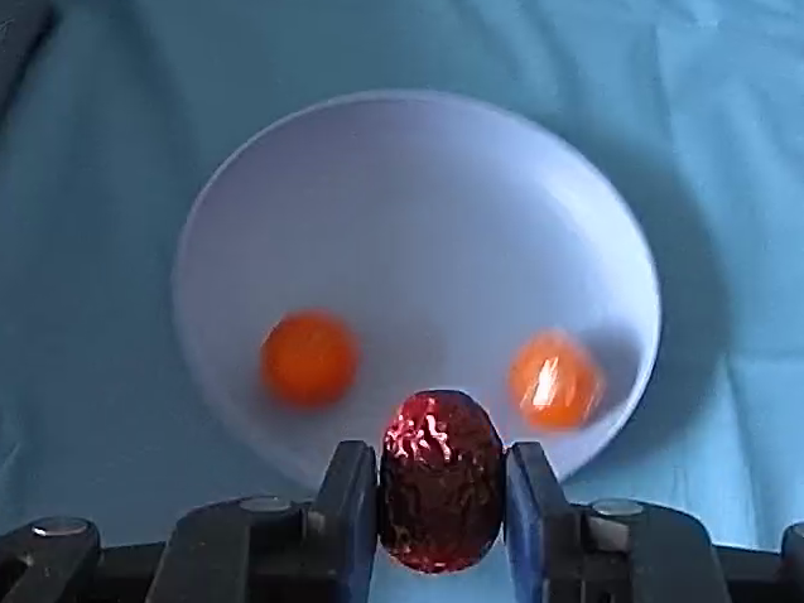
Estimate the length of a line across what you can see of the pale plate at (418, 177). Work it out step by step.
True span: about 20.0 cm
Edge pixels: (170, 292), (657, 277)
Apparent span = sqrt((657 - 170)^2 + (292 - 277)^2) = 487 px
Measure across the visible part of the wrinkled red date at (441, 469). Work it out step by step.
True span: about 2.8 cm
Edge pixels: (441, 391), (441, 574)
Apparent span = 574 - 391 = 183 px
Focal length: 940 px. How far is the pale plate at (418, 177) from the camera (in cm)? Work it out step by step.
Depth = focal length * true span / apparent span = 940 * 20.0 / 487 = 38.6 cm
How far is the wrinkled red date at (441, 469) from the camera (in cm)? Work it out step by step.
Depth = focal length * true span / apparent span = 940 * 2.8 / 183 = 14.4 cm
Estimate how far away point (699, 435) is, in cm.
37.4
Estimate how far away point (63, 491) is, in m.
0.314
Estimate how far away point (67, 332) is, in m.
0.355
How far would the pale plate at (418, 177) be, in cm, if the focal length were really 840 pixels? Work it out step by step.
Depth = focal length * true span / apparent span = 840 * 20.0 / 487 = 34.5 cm
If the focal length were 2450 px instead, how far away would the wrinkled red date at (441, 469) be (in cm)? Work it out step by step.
Depth = focal length * true span / apparent span = 2450 * 2.8 / 183 = 37.5 cm
